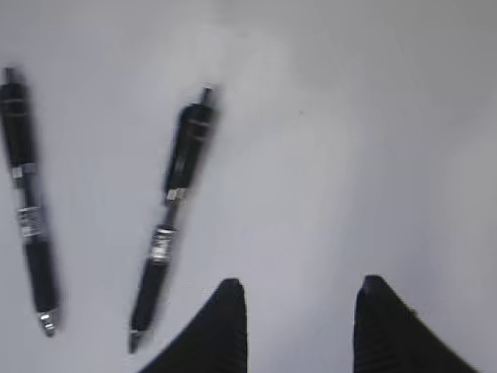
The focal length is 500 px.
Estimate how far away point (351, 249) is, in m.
0.253
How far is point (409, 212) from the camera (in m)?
0.245
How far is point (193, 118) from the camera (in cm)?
24.9
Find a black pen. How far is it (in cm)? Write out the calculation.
Location: (12, 97)
Edges: (7, 68), (45, 335)
Span in the image = sqrt((45 - 7)**2 + (335 - 68)**2) = 270 px
Physical span ~ 14.9 cm
Depth = focal length * physical span / span in the image = 500 * 14.9 / 270 = 27.6 cm
